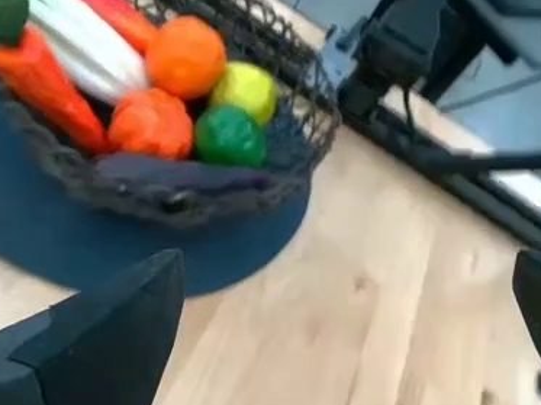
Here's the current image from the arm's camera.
Is the orange located at (187, 55) to the right of the gripper? (Y/N)
Answer: N
Can you tell me which way the gripper should slide sideways to line up with the green pickle?
Answer: left
In this photo, is the gripper on the right or the left side of the lemon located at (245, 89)?
Answer: right
